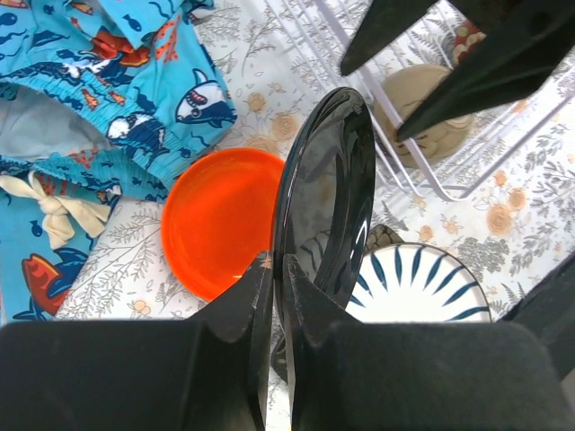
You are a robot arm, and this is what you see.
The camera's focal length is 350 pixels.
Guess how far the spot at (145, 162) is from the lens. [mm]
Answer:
approx. 298mm
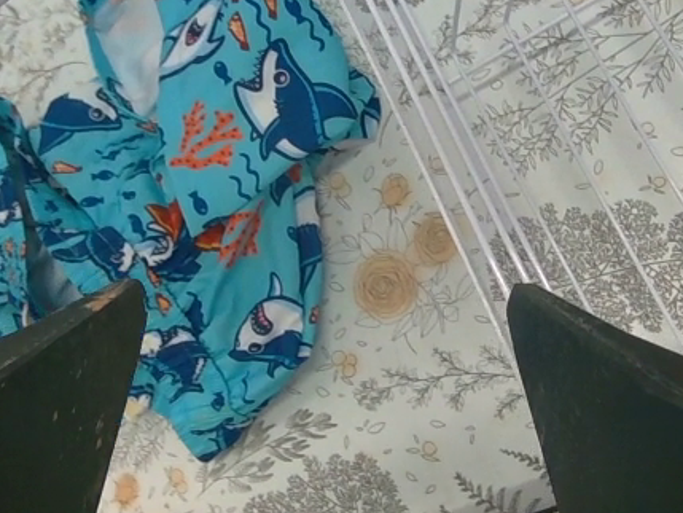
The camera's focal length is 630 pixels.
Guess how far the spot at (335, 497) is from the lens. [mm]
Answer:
approx. 369mm
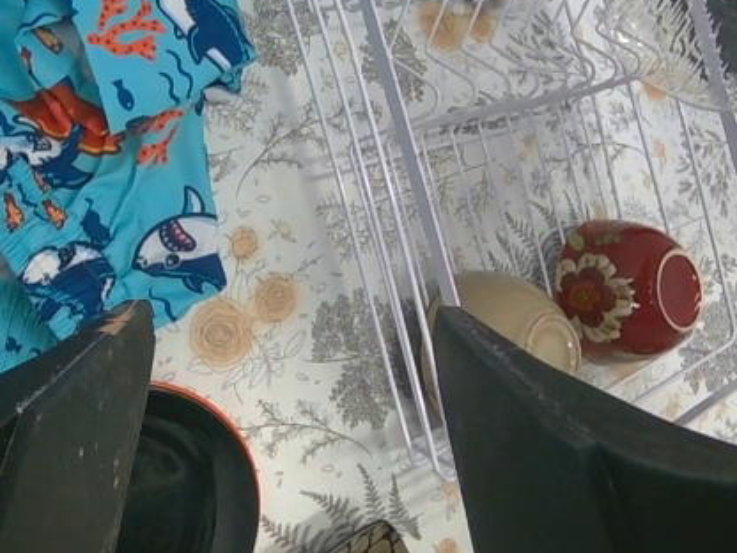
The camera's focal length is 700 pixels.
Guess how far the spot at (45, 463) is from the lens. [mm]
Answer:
approx. 87mm
